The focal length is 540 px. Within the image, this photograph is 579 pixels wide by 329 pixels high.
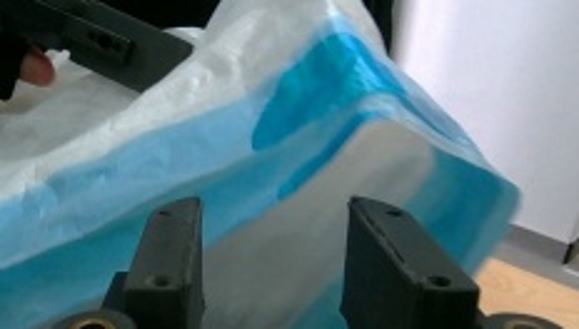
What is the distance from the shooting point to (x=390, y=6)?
5.429 feet

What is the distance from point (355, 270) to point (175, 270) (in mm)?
36

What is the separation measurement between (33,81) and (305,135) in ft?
0.424

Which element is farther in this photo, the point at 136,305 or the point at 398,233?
the point at 398,233

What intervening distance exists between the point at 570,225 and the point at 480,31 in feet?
2.207

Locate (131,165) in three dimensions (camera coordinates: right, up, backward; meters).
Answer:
(-0.044, 0.000, -0.146)

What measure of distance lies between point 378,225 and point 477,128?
1891 millimetres

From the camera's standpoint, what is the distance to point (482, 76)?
6.006 feet

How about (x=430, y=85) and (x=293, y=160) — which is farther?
(x=430, y=85)

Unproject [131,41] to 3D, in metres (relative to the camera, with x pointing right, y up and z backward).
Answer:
(-0.056, 0.043, -0.189)

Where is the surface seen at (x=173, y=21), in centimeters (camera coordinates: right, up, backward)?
(-32.4, 39.6, -151.4)

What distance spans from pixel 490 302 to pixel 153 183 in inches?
17.32

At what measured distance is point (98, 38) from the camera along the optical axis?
18.7 cm

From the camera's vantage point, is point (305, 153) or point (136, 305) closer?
point (136, 305)

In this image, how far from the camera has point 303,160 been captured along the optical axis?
14.0cm

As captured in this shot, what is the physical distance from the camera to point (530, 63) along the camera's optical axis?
174.7 cm

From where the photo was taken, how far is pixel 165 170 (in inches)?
5.68

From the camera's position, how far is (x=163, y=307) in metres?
0.068

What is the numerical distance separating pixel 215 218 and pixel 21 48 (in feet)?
0.384

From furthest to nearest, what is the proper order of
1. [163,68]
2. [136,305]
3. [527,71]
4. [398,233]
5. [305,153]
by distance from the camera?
1. [527,71]
2. [163,68]
3. [305,153]
4. [398,233]
5. [136,305]

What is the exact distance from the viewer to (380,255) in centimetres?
8.5

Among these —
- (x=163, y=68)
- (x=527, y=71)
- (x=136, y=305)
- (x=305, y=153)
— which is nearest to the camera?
(x=136, y=305)

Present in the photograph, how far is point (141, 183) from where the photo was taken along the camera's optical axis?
145 millimetres
